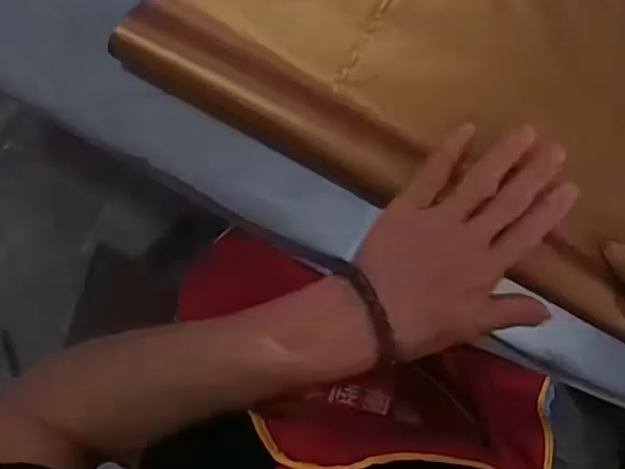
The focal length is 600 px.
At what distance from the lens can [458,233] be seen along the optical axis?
0.314 metres

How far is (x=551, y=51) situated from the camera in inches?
13.21

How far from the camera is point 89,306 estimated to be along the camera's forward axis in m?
0.624

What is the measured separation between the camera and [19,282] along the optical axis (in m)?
0.965

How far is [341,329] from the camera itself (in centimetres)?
29.7

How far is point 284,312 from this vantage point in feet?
0.980

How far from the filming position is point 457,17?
0.336 m

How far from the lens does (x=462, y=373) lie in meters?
0.452

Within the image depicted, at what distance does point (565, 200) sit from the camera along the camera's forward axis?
1.056ft
